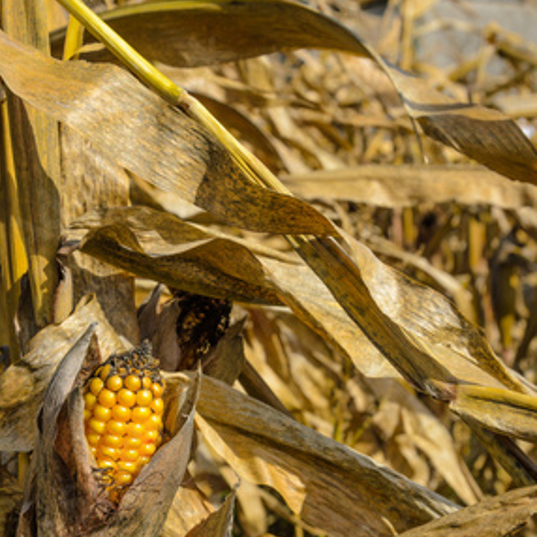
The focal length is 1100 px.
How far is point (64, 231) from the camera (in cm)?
59.1
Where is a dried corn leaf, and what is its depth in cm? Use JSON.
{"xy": [295, 286], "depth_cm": 60.0}
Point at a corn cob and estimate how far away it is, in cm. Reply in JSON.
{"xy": [124, 417], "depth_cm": 51.9}
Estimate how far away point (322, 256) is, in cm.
56.0
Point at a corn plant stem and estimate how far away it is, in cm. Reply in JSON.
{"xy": [10, 224], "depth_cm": 60.2}
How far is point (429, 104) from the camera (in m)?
0.620
